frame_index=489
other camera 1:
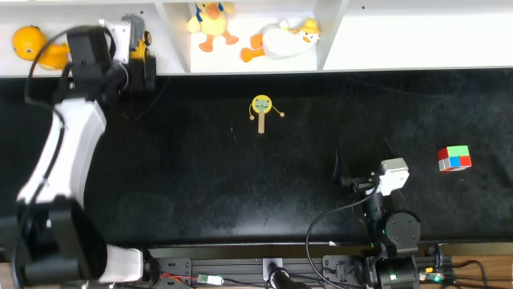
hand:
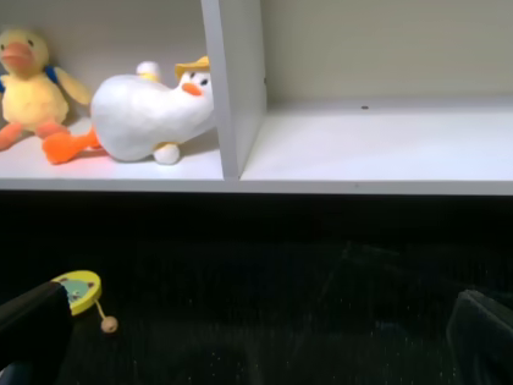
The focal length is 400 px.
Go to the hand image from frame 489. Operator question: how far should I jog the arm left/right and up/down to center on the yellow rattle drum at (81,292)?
left by 151 mm / down by 170 mm

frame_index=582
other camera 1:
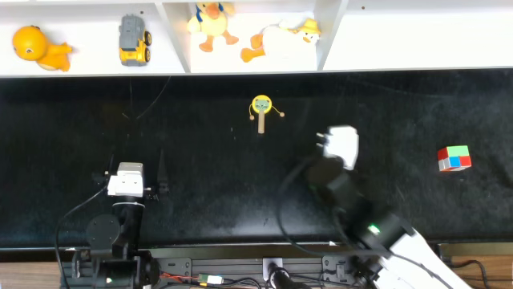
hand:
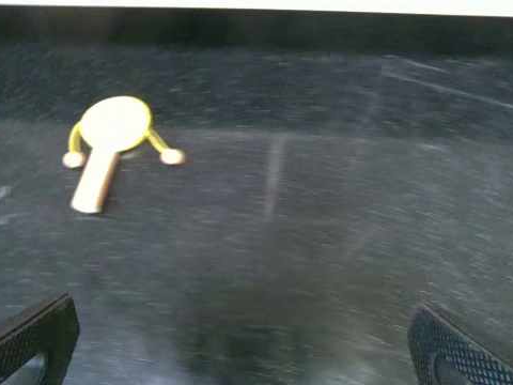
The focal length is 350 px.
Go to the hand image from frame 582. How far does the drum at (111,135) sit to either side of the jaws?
left by 105 mm

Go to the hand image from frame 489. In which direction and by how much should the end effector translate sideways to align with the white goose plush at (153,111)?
left by 94 mm

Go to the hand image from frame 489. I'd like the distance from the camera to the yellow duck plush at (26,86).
about 416 mm

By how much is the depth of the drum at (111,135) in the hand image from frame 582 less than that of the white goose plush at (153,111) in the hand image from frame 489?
64 mm

